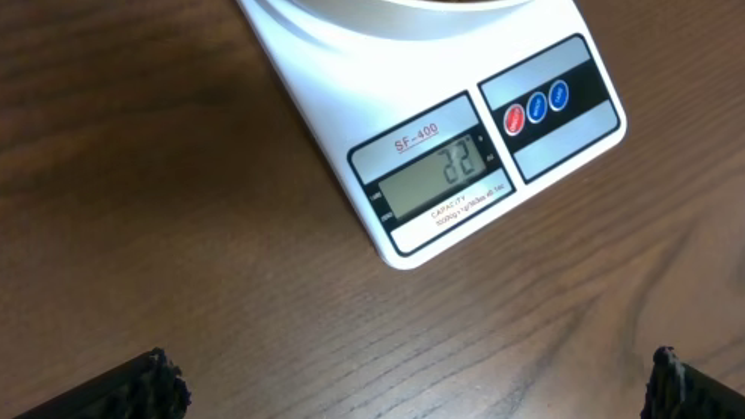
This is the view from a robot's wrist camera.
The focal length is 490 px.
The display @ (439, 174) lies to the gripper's right.
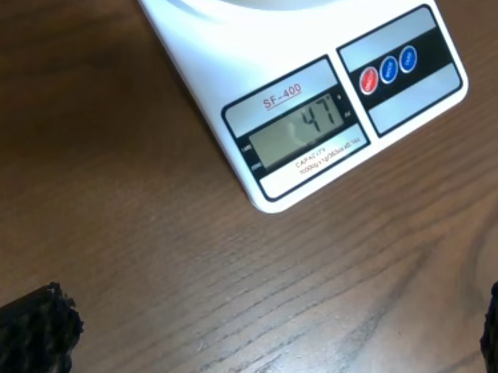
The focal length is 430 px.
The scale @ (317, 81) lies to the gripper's right.
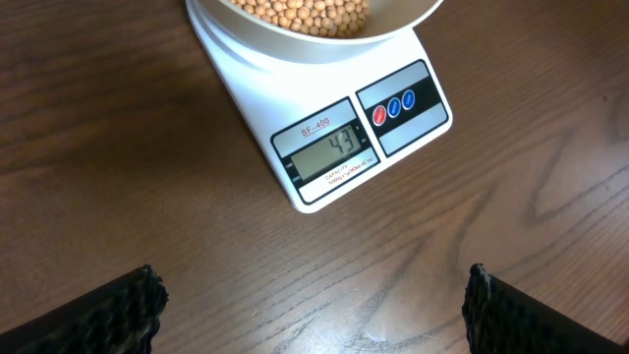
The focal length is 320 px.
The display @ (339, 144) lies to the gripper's right.
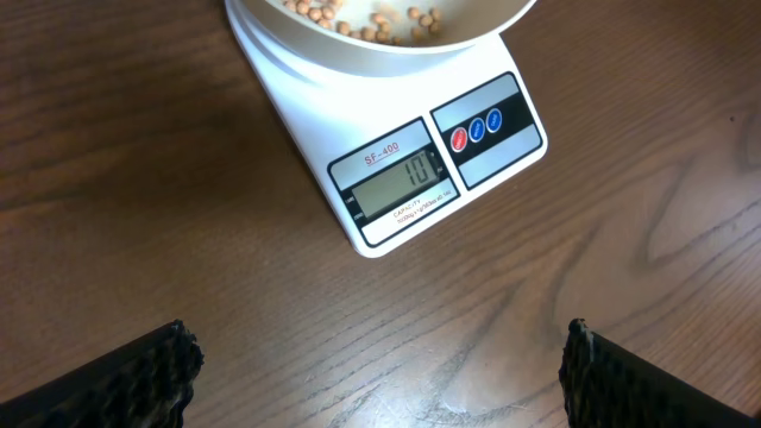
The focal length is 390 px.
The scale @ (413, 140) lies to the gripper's right.
